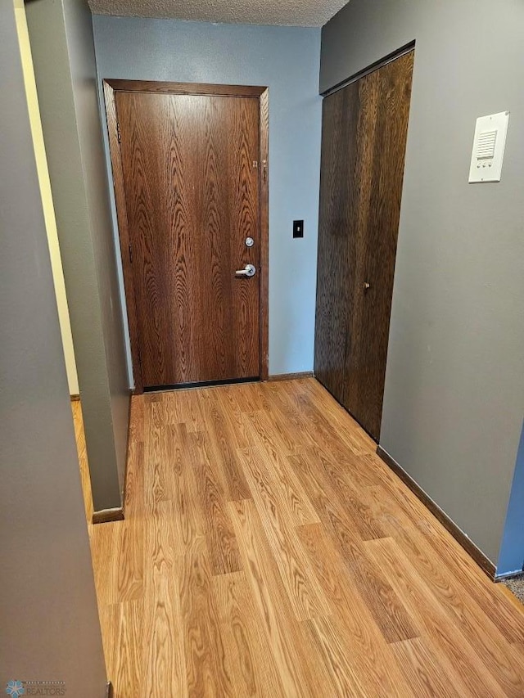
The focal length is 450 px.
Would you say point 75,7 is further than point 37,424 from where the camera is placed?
Yes

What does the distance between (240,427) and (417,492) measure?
3.65ft

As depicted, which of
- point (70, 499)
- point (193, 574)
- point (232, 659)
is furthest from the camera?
point (193, 574)

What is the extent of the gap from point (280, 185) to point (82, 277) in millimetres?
1807

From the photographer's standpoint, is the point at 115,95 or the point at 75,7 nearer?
the point at 75,7

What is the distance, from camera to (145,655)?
1413 millimetres

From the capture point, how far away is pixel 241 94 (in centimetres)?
286

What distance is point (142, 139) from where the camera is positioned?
281 centimetres

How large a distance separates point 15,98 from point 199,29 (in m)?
2.46

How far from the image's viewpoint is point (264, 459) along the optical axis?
2461 millimetres

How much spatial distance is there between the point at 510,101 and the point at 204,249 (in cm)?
204

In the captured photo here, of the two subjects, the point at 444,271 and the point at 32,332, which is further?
the point at 444,271

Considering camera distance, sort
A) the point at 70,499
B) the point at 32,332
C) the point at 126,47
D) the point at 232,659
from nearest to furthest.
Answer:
1. the point at 32,332
2. the point at 70,499
3. the point at 232,659
4. the point at 126,47

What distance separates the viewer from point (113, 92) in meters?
2.70

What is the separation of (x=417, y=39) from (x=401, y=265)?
3.11ft

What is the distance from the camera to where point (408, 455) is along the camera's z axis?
2.22 metres

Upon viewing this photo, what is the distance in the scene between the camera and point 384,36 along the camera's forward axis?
2137mm

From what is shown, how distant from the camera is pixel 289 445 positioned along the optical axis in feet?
8.53

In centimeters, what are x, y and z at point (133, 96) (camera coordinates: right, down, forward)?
(-78, -154, 274)

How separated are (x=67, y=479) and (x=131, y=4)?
2.62 metres

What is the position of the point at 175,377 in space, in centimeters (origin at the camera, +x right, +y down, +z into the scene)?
(-64, 21, 331)

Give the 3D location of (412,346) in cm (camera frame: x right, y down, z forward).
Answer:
(71, -1, 212)

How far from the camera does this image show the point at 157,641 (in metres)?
1.46
